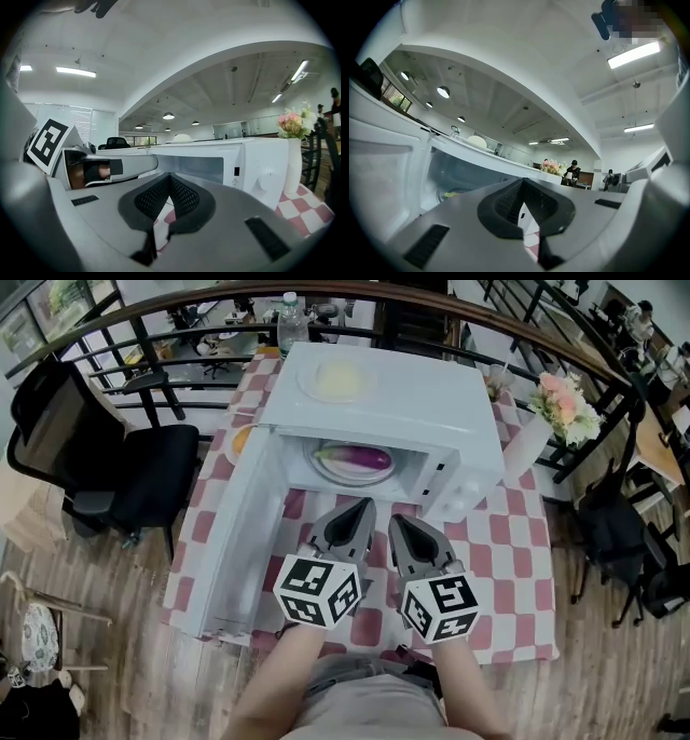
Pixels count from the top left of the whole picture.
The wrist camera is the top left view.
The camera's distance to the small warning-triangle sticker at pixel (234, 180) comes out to 0.5 feet.
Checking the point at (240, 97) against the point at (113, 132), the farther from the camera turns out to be the point at (240, 97).
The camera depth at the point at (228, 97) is 11.1 feet.
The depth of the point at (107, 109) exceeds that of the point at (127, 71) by 1.6 feet.
